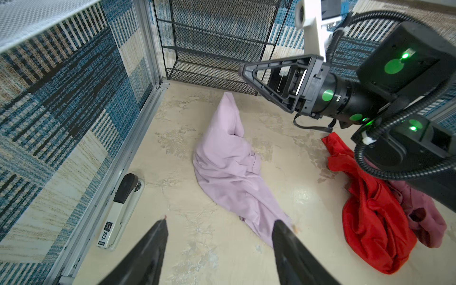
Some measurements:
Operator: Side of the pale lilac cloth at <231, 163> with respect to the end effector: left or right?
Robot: Right for the pale lilac cloth at <231, 163>.
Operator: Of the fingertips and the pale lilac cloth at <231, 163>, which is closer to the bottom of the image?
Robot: The fingertips are closer to the bottom edge than the pale lilac cloth at <231, 163>.
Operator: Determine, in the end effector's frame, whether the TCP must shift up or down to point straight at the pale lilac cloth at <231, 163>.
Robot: Move down.
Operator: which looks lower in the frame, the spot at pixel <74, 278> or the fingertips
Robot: In the frame, the spot at pixel <74, 278> appears lower than the fingertips.
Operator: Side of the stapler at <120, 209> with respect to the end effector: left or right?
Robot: Left for the stapler at <120, 209>.
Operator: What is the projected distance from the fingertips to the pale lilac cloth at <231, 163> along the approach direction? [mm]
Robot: I'd say 335 mm.
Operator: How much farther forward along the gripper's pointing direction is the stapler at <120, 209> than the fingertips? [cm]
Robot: About 19 cm, forward only.
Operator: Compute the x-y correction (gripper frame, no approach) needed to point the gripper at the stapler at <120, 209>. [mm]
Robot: Shift 213 mm to the left and 201 mm down.
